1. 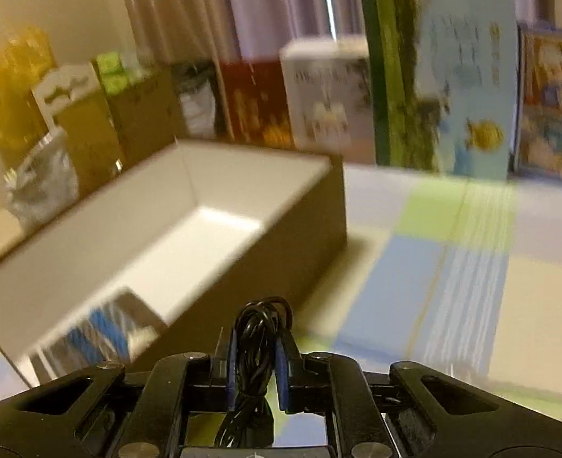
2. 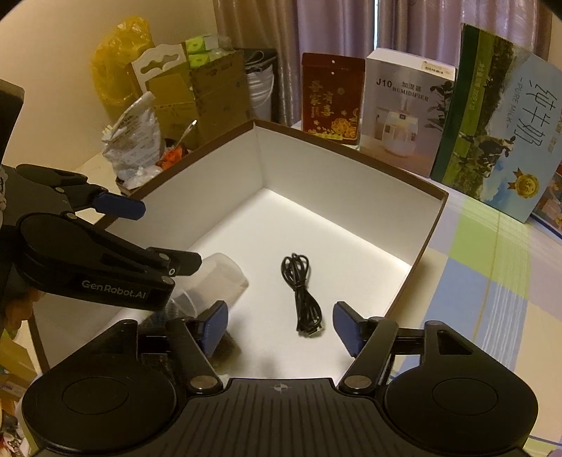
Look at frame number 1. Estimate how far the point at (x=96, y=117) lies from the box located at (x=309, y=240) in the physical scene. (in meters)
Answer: 0.981 metres
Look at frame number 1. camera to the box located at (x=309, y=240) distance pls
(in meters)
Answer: 0.364 metres
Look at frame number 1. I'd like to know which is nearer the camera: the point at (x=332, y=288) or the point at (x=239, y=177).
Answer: the point at (x=332, y=288)
